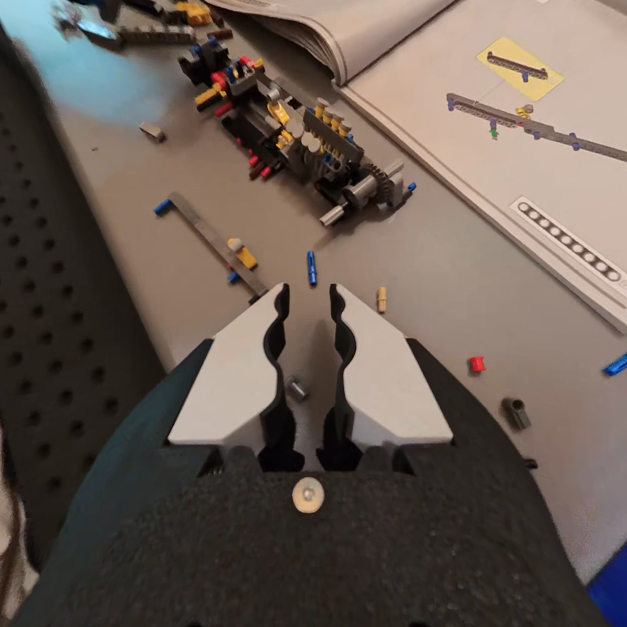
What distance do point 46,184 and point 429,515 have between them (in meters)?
0.310

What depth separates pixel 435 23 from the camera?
0.719 ft

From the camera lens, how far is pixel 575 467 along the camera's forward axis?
5.53 inches

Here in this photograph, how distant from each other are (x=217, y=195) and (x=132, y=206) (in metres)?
0.073

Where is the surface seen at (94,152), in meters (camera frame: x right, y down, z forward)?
(-0.197, -0.144, 0.236)

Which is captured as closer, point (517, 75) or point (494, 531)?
point (494, 531)

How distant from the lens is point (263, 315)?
4.19 inches

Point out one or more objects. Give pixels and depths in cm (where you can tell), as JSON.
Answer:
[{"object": "open instruction book", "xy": [509, 163], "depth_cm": 18.4}, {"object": "desk", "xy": [441, 288], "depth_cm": 17.2}, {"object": "tan pin", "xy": [381, 299], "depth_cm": 16.9}, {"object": "loose blue pin", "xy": [311, 267], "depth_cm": 17.9}, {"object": "part-built lego model", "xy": [298, 142]}]

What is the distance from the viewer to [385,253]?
182 millimetres

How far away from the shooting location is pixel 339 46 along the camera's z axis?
0.195 meters

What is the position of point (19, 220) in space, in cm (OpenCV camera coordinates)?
(-22.1, -7.0, 19.8)

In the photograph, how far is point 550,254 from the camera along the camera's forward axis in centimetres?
16.6

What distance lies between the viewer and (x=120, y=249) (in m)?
0.208

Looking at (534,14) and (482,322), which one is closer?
(482,322)

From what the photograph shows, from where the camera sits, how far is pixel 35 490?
0.492 ft

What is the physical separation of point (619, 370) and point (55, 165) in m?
0.418

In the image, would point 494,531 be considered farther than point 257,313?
No

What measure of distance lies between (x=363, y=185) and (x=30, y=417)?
252 millimetres
